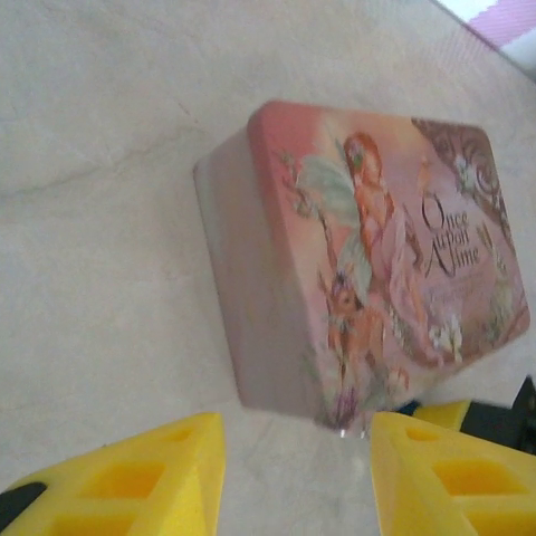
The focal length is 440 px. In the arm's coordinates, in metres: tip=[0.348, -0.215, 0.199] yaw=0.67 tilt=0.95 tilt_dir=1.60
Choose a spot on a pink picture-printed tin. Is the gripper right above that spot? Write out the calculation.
Pink picture-printed tin: at (359, 233)
Spot straight below the gripper: (76, 406)
Error right in the image: about 0.119 m
Error up in the image: about 0.093 m
Image right, in the arm's axes = (cos(yaw), sin(yaw)) = (cos(0.67), sin(0.67)) = (0.784, 0.621)
Image up, in the arm's axes = (-sin(yaw), cos(yaw)) = (-0.621, 0.784)
Move = error right * image right + error up * image up = 0.119 * (0.784, 0.621) + 0.093 * (-0.621, 0.784) = (0.036, 0.147) m
New position = tip + move = (0.348, -0.215) + (0.036, 0.147) = (0.384, -0.068) m
Length of the move = sqrt(0.036^2 + 0.147^2) = 0.151 m
Lined up (within 0.02 m)? 0.151 >= 0.02, so no
